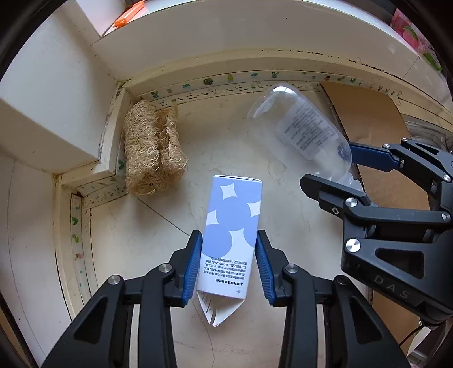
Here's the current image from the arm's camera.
the box at (235, 201) grip opening (centimetres) ... 3.2
the box at (235, 201) observed depth (centimetres) ... 11.1
direct distance the loofah at (156, 160)–the box at (235, 201) (centimetres) ... 5.8
